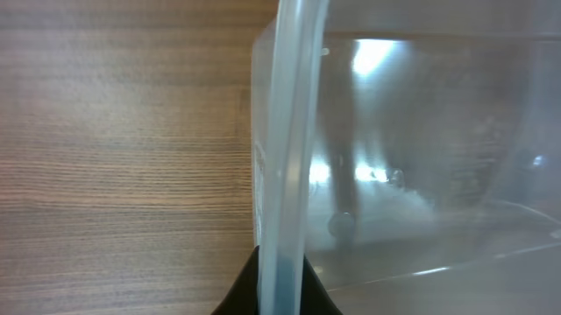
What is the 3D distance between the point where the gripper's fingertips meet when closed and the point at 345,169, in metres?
0.15

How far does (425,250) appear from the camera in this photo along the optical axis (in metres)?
0.26

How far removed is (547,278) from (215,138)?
1.154 ft

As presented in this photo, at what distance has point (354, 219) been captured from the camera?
9.48 inches

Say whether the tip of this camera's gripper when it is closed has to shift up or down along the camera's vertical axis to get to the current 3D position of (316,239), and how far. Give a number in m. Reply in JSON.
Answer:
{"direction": "down", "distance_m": 0.033}

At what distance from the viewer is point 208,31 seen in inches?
8.75

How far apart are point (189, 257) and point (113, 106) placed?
13.9cm

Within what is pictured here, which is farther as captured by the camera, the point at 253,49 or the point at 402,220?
the point at 402,220

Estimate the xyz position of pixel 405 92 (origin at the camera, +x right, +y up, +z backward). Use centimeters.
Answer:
(10.1, 5.4, -23.1)

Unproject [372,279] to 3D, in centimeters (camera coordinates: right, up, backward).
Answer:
(7.8, -10.5, -24.6)

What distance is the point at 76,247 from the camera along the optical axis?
23.2 centimetres

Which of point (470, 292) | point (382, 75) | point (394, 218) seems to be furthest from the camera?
point (470, 292)

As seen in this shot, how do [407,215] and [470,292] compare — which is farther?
[470,292]

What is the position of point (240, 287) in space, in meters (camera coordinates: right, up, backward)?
(-0.009, -0.029, -0.064)

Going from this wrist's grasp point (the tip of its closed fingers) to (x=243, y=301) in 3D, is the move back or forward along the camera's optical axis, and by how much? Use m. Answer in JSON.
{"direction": "back", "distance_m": 0.035}

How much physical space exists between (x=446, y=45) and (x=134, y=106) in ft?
0.83

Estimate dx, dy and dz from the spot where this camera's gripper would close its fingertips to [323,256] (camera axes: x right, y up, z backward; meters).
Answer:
(0.036, -0.048, -0.142)

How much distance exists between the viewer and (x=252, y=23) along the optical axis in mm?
225

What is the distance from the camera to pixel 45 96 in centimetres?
21.6

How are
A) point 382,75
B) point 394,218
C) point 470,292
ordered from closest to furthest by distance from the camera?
point 382,75, point 394,218, point 470,292

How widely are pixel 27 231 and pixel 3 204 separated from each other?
2.7 cm

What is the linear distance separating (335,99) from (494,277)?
23.7 centimetres

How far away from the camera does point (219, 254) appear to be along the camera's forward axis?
0.804 ft

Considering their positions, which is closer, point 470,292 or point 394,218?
point 394,218

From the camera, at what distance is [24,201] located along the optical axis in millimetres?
224

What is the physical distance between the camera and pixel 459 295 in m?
0.27

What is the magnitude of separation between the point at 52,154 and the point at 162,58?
0.379 ft
